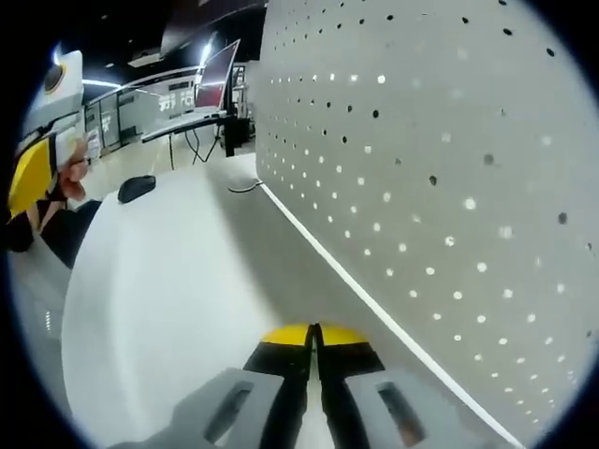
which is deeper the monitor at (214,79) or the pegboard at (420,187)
the monitor

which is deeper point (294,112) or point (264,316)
point (294,112)

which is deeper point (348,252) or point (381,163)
point (348,252)

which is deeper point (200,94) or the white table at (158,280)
point (200,94)

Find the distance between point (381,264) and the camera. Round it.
15cm

